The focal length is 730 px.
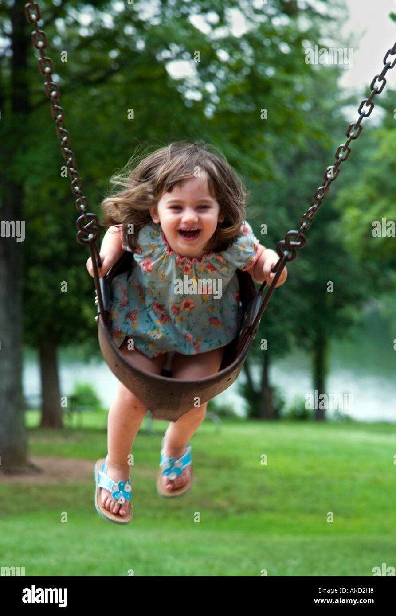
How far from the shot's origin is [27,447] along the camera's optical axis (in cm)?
998

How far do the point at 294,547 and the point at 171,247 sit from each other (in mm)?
6088

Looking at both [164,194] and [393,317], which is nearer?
[164,194]

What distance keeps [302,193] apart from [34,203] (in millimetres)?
10829

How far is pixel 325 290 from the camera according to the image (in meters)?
21.1

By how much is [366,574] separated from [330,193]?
1601 cm

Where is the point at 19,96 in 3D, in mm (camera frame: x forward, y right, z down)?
(8914, -2189, -2600)

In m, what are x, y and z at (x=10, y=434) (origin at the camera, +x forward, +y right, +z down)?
(9.75, -2.51, 1.70)

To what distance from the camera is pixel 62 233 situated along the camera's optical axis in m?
13.3

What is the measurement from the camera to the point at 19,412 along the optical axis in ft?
31.9

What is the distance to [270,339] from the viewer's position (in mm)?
19750

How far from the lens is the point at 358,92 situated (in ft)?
69.3

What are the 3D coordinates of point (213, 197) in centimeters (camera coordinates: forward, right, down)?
(236, 5, -36)

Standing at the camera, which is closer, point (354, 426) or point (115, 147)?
point (115, 147)

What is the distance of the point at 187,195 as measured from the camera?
2.34 meters

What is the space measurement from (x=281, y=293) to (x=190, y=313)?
18.1 metres

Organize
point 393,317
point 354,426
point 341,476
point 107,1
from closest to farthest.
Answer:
1. point 107,1
2. point 341,476
3. point 354,426
4. point 393,317

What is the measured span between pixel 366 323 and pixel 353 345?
2.76m

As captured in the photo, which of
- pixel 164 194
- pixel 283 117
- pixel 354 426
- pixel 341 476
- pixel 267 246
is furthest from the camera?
pixel 354 426

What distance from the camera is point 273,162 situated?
16.3m

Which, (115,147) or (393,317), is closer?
(115,147)

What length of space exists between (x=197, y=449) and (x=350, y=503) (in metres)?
4.39

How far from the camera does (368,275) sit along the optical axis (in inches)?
819
